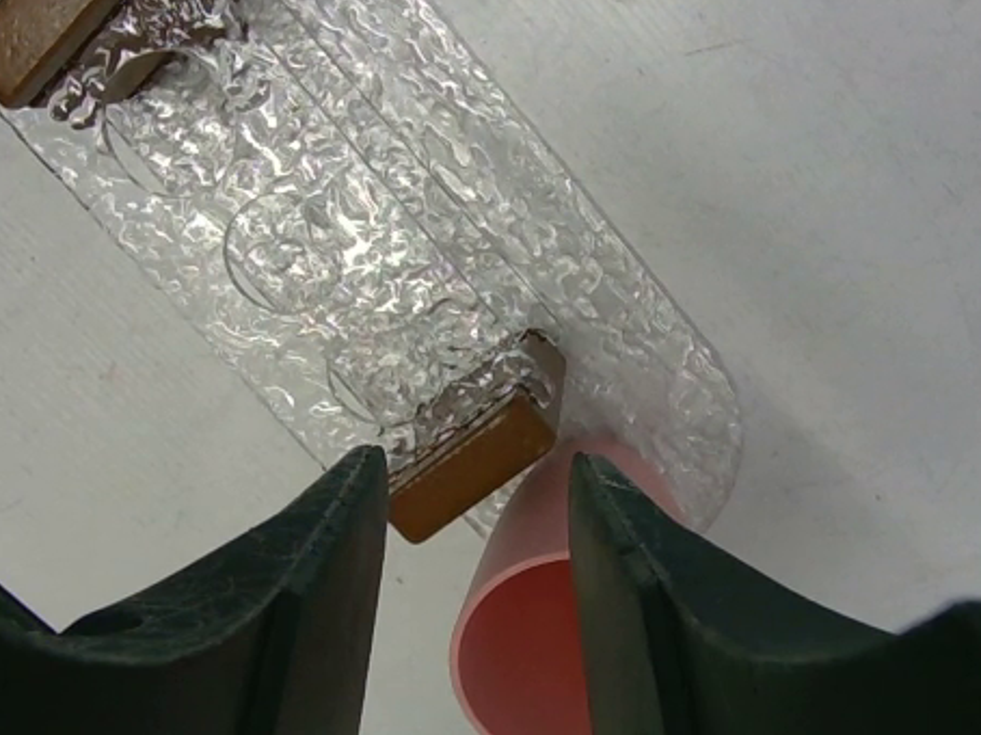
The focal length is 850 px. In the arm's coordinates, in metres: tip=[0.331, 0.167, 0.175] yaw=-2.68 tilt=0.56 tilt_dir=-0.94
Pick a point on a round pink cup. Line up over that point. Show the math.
Round pink cup: pixel (517, 638)
Where the gripper would land: (531, 270)
Error right in the image ≈ 0.002 m
Error up in the image ≈ -0.104 m
Image right, in the arm's axes = (cos(yaw), sin(yaw)) = (cos(-2.68), sin(-2.68)) = (-0.895, -0.445)
Image up, in the arm's axes = (-sin(yaw), cos(yaw)) = (0.445, -0.895)
Move = error right × image right + error up × image up = 0.002 × (-0.895, -0.445) + (-0.104) × (0.445, -0.895) = (-0.048, 0.092) m
Target = tip + move = (0.331, 0.167) + (-0.048, 0.092) = (0.283, 0.259) m
Distance to move = √((-0.048)² + 0.092²) = 0.104 m
Lined up before the move (within 0.02 m)? 0.104 ≥ 0.02, so no
